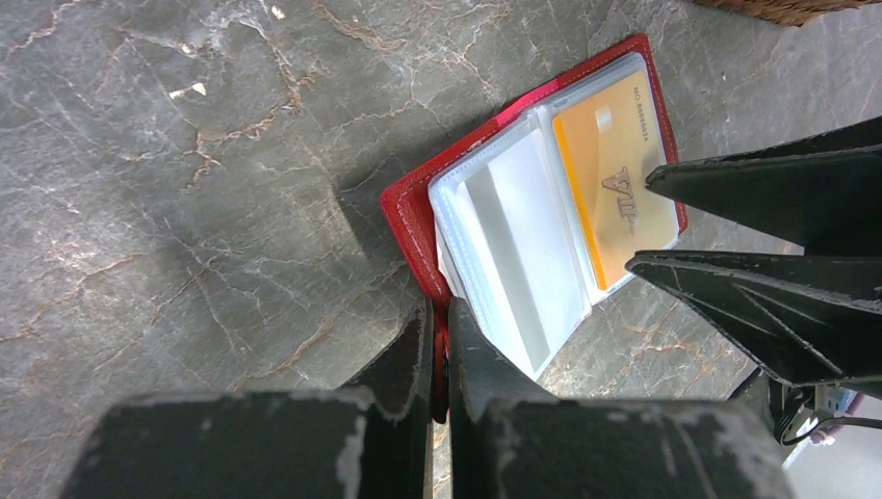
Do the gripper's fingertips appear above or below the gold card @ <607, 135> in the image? In the image, the gripper's fingertips are below the gold card @ <607, 135>.
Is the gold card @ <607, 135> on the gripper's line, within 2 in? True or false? False.
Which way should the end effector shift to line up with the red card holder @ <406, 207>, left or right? The answer is left.
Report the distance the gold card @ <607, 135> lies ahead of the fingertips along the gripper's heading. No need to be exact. It's 8 cm.
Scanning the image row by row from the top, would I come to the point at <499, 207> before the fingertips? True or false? True.
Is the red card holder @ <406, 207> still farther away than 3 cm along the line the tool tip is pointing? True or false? False.
